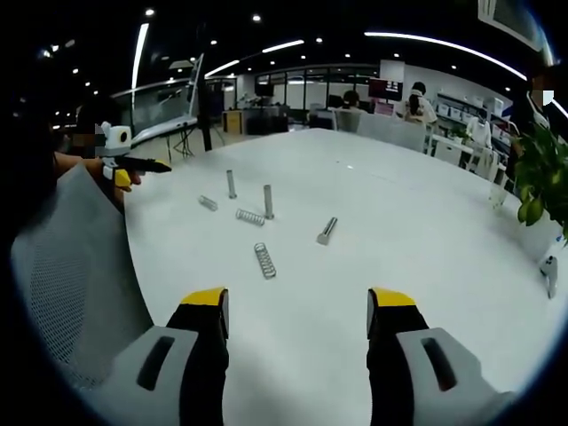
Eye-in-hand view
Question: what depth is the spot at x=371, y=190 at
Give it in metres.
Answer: approximately 0.415 m

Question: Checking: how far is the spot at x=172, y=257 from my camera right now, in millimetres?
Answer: approximately 231 mm

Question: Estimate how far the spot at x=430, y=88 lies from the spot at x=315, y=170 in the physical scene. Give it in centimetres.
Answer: approximately 470.4 cm

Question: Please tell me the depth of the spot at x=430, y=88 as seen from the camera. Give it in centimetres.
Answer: approximately 273.2 cm

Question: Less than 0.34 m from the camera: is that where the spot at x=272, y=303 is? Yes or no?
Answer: yes

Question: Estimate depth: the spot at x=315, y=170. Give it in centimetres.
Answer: approximately 51.6 cm

